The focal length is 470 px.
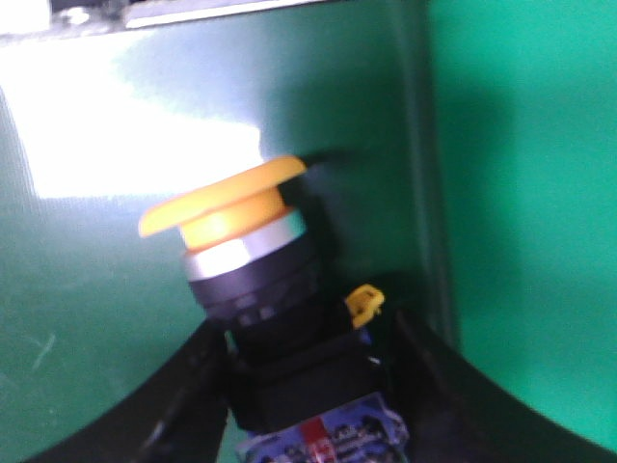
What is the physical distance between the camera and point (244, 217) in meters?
0.097

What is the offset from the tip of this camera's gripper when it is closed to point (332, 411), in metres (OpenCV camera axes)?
(0.003, 0.008, -0.017)

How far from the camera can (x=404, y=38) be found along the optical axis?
0.414 feet

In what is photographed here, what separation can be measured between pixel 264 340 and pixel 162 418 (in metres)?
0.030

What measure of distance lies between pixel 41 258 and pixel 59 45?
59 mm

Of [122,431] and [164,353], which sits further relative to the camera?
[164,353]

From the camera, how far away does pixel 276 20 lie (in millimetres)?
125

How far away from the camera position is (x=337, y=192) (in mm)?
133

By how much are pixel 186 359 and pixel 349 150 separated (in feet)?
0.230

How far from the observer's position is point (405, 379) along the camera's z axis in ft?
0.270

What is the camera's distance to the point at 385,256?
0.136 metres

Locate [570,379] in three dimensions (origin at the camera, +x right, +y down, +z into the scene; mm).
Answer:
(84, 50, 152)

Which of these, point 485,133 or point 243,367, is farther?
point 485,133

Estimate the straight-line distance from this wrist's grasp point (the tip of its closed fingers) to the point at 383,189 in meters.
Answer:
0.048

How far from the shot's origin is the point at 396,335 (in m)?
0.098

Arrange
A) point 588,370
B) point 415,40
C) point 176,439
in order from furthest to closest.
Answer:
1. point 588,370
2. point 415,40
3. point 176,439

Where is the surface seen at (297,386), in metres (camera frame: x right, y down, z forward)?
(-0.002, 0.034, 0.098)

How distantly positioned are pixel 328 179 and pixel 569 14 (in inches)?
3.18

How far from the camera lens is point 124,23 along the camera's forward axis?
12.9cm

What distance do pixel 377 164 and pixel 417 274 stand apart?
3.4 cm

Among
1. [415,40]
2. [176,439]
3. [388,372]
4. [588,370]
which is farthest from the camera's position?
[588,370]

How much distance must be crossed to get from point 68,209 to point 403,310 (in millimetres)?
95

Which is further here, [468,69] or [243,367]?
[468,69]

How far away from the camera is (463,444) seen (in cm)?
6.3

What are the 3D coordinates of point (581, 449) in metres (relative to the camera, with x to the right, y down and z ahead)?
(0.036, 0.030, 0.062)

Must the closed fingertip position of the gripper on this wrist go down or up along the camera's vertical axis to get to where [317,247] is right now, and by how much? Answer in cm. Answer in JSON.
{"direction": "up", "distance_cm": 2.4}

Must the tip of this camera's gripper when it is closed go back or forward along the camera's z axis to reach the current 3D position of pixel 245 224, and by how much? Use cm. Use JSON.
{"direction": "back", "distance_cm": 1.9}
